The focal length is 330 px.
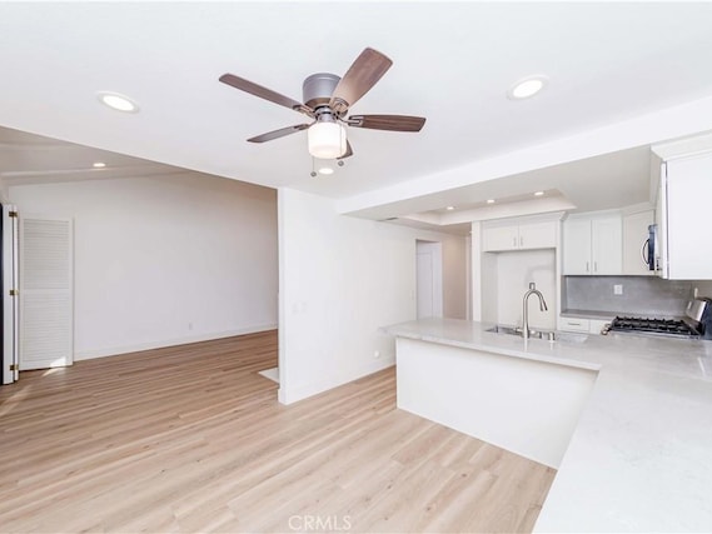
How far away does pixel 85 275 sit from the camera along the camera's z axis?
531 cm

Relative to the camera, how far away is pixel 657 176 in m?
2.28

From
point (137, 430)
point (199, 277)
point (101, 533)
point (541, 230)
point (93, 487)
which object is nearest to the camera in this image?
point (101, 533)

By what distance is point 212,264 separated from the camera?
22.1 ft

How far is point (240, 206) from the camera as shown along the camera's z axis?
7.20 metres

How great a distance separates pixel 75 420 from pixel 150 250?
3.46 metres

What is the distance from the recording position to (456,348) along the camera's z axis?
9.65 ft

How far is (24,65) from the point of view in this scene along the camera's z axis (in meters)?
1.44

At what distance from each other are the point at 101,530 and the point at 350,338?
9.36ft

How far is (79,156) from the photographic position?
12.6 ft

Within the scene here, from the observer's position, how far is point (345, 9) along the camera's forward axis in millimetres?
1140

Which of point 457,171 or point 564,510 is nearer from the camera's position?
point 564,510

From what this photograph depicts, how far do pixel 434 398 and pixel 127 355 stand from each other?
16.8ft

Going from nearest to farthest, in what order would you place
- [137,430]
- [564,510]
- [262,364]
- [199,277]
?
[564,510], [137,430], [262,364], [199,277]

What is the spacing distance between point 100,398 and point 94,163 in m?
2.84

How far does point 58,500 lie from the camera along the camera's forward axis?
80.7 inches

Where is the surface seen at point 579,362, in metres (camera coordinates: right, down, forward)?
(1.37, 0.58, 1.99)

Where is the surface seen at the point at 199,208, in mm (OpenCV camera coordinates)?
(-3110, -1169, 6563)

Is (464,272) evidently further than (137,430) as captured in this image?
Yes

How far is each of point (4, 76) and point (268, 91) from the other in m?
1.31

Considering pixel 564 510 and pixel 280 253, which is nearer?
pixel 564 510

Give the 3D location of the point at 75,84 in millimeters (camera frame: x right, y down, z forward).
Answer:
(-1338, -872, 1581)

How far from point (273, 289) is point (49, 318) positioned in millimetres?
3891
